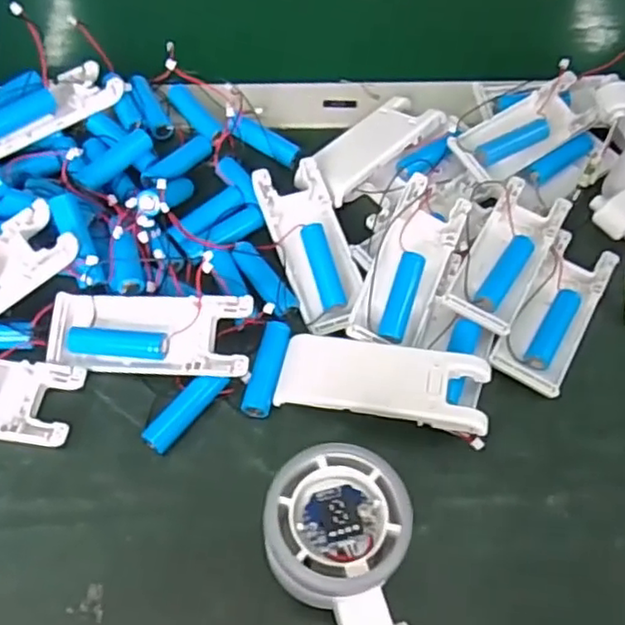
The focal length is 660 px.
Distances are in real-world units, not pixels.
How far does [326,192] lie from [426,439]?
15.4cm

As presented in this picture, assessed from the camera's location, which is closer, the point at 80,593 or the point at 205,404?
the point at 80,593

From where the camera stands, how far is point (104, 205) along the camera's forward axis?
37.2 cm

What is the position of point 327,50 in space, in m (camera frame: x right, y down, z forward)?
(0.015, -0.258, 0.648)

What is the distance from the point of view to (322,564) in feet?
0.84

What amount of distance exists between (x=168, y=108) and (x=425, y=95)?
0.571ft

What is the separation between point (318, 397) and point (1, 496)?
0.514 ft

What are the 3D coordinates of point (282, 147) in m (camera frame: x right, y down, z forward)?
(-0.019, -0.103, 0.412)

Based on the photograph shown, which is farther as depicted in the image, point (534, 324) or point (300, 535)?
point (534, 324)

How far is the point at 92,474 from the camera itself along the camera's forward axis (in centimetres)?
31.7

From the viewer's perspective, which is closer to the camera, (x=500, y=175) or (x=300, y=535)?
(x=300, y=535)

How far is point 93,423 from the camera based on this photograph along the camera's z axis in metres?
0.33

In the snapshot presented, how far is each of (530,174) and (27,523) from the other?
346 millimetres

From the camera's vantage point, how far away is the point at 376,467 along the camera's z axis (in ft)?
0.91

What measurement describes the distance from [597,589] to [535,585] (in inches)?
1.08

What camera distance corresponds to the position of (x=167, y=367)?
33.5 centimetres

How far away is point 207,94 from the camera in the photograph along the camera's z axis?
16.89 inches

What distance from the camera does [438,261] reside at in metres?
0.37

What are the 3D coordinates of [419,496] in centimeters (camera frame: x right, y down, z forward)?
(5.2, 8.9, 31.9)

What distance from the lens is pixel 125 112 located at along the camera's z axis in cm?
41.4

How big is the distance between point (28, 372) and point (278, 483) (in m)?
0.15

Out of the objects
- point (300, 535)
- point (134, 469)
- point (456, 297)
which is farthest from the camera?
point (456, 297)

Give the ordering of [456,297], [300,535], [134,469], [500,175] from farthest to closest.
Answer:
[500,175]
[456,297]
[134,469]
[300,535]
